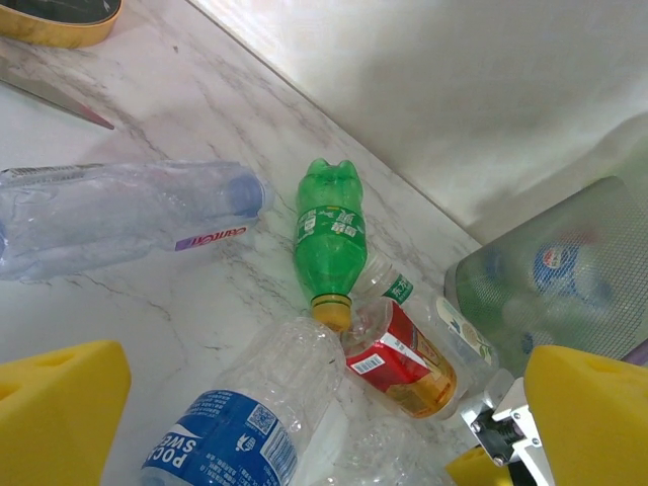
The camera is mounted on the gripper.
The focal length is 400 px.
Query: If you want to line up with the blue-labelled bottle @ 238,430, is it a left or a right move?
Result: left
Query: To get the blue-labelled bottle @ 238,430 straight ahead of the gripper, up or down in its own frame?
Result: down
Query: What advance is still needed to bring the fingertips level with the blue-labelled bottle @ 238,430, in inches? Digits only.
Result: 1.8
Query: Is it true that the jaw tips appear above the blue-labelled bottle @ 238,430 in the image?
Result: yes
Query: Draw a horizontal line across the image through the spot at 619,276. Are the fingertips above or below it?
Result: below
